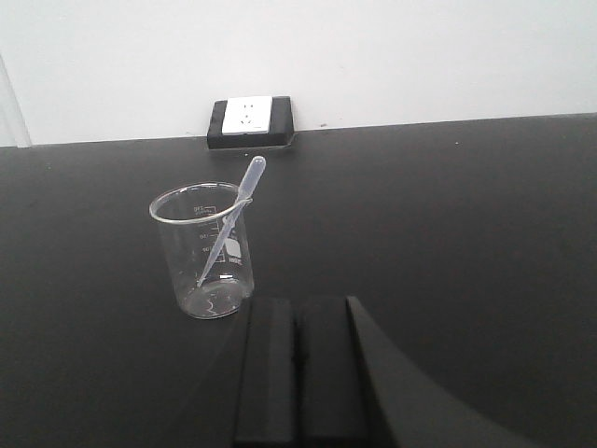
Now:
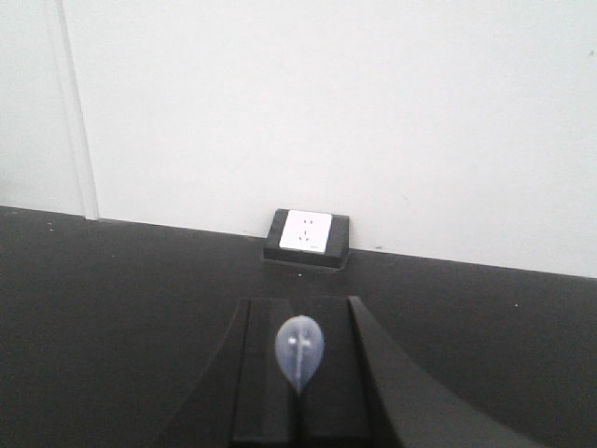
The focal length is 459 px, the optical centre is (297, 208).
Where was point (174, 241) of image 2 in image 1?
[114, 149]
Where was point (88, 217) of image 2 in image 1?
[19, 146]
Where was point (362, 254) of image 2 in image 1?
[308, 133]
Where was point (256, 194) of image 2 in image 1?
[192, 89]
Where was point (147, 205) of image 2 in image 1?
[80, 122]
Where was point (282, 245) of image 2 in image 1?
[224, 131]
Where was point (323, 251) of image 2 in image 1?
[266, 130]
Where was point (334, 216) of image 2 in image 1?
[274, 98]
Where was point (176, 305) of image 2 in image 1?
[120, 190]
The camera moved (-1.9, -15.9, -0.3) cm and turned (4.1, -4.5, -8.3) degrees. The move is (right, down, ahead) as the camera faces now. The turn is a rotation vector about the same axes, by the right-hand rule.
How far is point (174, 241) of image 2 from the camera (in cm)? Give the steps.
Same point in image 1: (114, 149)
Lens distortion: small
Without the rotation = (114, 149) rotated by (-4.1, 4.5, 8.3) degrees = (163, 161)
Parallax in y = 161 - 241 = -80 px
Pixels from centre = 161 - 208 = -47 px
Depth = (focal length × move down - pixels from centre × move ahead) / parallax = (459 × (-15.9) - (-47) × (-0.3)) / (-80) = (-7298.1 - 14.1) / (-80) = -7312.2 / (-80) = 91.4 cm
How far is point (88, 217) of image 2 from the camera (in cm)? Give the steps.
Same point in image 1: (19, 146)
Lens distortion: small
Without the rotation = (19, 146) rotated by (-4.1, 4.5, 8.3) degrees = (77, 146)
Parallax in y = 146 - 217 = -71 px
Pixels from centre = 146 - 208 = -62 px
Depth = (focal length × move down - pixels from centre × move ahead) / parallax = (459 × (-15.9) - (-62) × (-0.3)) / (-71) = (-7298.1 - 18.6) / (-71) = -7316.7 / (-71) = 103.1 cm
